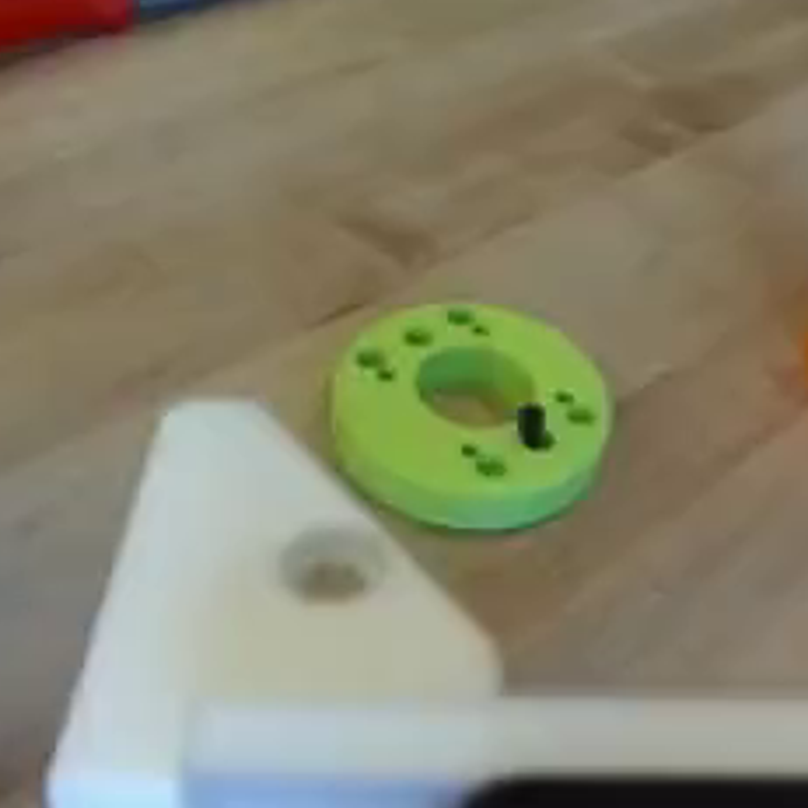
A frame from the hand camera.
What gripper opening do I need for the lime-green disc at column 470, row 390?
8.5 centimeters
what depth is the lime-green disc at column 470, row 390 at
41.9 centimeters
